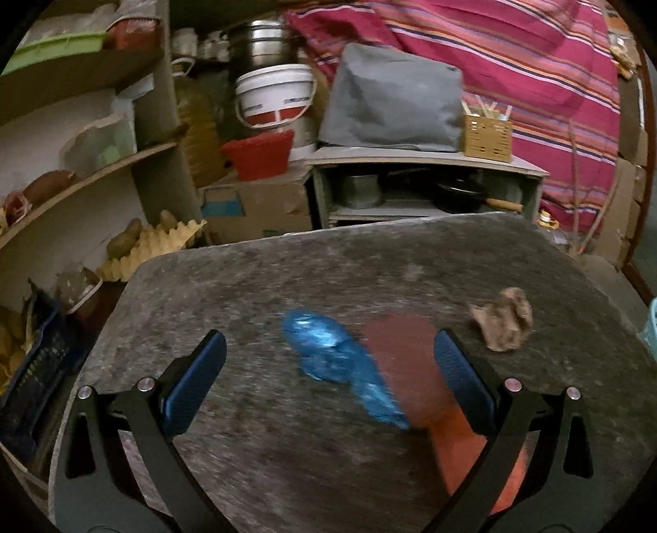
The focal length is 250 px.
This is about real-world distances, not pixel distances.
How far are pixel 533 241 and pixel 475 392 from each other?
1.237 feet

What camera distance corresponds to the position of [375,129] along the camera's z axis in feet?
2.396

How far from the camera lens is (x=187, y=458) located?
130mm

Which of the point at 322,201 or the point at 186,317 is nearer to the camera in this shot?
the point at 186,317

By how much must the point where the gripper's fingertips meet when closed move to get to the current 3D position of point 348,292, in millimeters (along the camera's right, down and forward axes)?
(22, 0, 150)

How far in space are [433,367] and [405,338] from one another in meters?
0.031

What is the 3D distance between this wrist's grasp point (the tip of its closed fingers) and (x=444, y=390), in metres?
0.086

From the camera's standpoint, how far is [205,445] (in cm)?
14.2

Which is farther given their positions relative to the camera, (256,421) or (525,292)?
(525,292)

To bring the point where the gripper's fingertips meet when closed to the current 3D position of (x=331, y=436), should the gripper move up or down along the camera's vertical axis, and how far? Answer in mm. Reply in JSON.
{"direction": "down", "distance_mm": 91}

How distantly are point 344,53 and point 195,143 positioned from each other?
565 mm

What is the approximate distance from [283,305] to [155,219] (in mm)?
725

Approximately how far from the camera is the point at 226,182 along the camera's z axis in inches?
28.35

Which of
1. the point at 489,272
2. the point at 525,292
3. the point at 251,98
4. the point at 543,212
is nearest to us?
the point at 525,292

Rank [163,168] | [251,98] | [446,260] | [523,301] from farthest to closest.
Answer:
[251,98], [163,168], [446,260], [523,301]

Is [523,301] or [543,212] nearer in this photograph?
[523,301]

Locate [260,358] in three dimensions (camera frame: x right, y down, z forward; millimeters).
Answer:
(-63, 89, 217)

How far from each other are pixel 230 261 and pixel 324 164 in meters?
0.461

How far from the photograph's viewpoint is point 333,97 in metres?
0.746

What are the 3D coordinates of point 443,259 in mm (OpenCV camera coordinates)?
(151, -3, 309)

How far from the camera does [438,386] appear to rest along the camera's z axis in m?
0.134

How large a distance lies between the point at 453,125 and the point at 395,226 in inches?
19.97

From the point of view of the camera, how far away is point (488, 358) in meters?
0.180

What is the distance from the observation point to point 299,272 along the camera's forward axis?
1.035ft

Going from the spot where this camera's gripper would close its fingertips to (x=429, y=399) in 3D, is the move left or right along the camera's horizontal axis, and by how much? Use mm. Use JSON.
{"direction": "right", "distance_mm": 60}

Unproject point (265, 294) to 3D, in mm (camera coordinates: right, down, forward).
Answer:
(-73, 38, 291)

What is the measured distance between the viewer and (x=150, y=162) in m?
0.601
